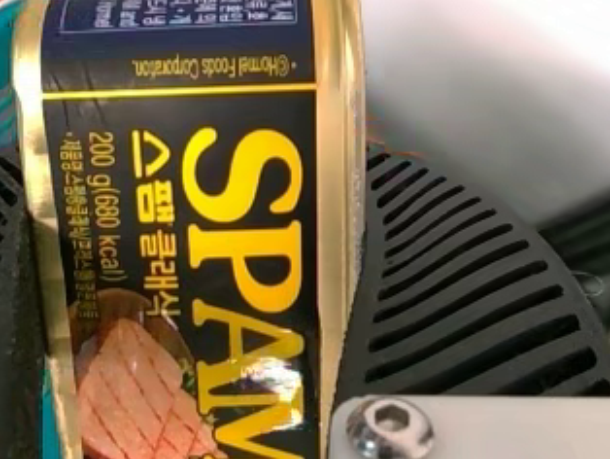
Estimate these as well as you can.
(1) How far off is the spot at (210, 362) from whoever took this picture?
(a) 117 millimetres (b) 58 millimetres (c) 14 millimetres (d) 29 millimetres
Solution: a
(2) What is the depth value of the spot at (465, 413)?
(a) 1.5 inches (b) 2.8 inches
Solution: b
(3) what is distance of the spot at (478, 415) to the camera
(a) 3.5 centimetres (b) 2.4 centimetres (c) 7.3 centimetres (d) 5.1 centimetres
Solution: c
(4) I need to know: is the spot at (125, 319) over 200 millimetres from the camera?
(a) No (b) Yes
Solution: a
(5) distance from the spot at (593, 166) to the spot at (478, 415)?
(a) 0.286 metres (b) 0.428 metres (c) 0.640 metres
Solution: b
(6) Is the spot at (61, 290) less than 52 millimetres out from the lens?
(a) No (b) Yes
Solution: a
